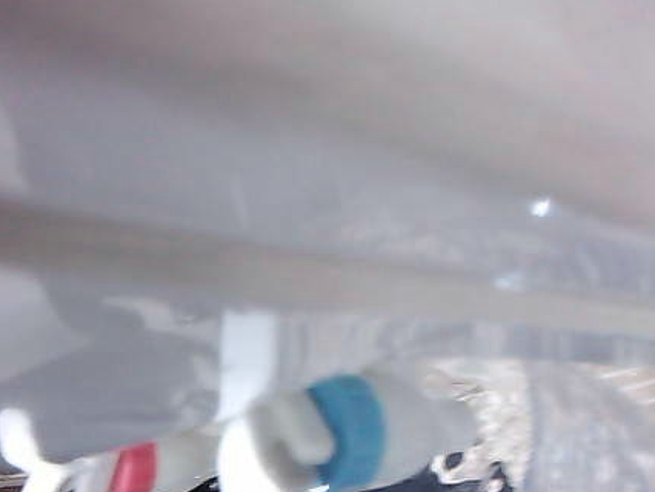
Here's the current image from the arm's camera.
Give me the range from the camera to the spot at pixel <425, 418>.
14.5 centimeters
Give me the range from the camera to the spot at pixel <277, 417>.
12.6 centimeters
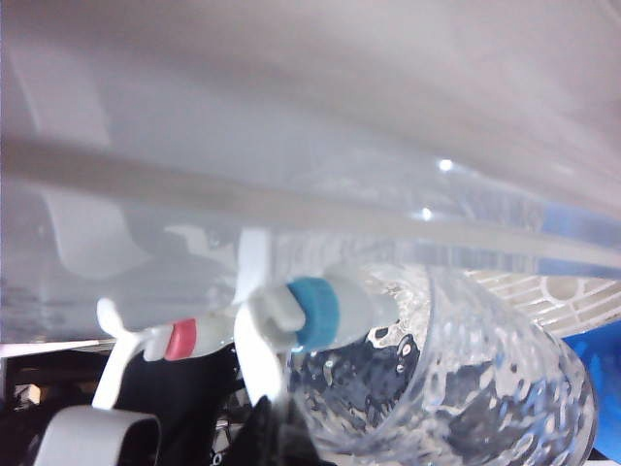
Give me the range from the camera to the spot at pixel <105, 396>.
21.3 centimeters
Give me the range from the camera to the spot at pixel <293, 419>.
8.9 centimeters
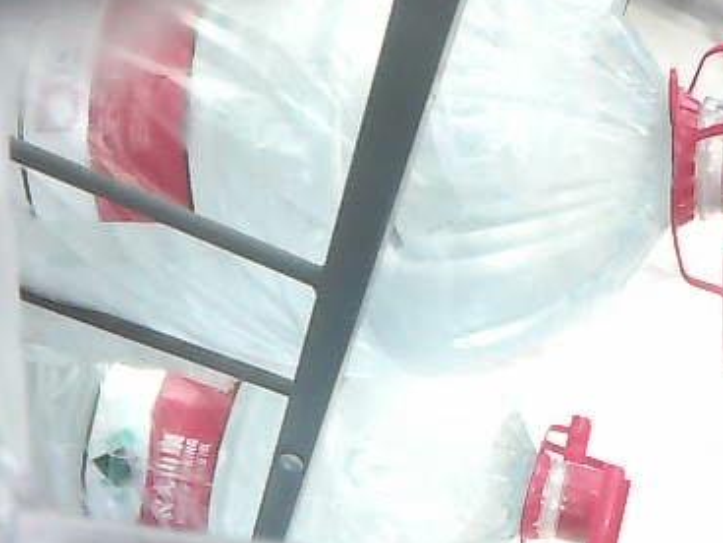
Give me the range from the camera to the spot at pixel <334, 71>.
41.8 centimeters
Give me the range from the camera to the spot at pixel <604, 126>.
41.5 centimeters
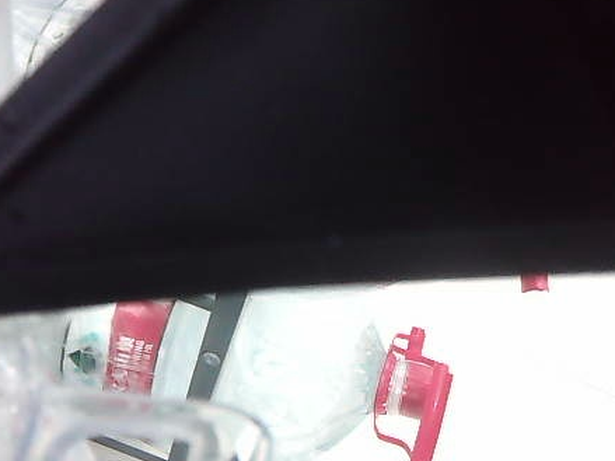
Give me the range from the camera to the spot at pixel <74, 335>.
65.6 centimeters
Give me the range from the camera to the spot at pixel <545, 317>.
117.7 centimeters
